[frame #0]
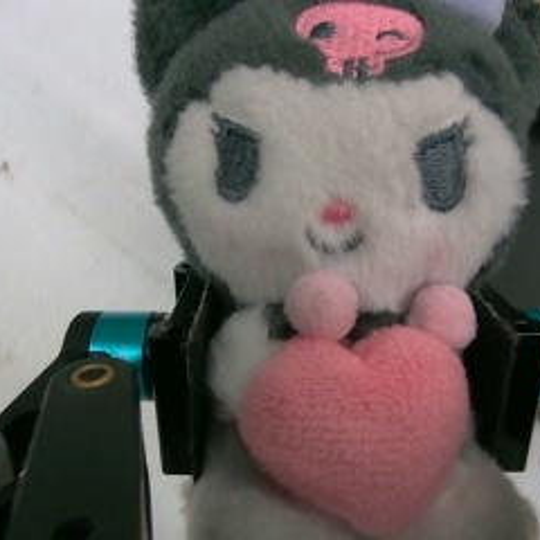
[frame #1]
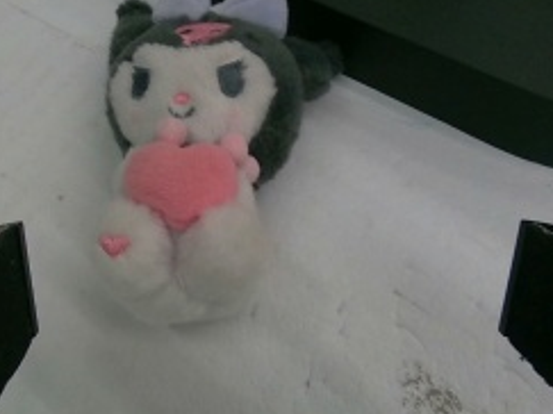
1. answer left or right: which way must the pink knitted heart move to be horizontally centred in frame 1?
Right.
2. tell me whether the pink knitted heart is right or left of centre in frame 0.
Right.
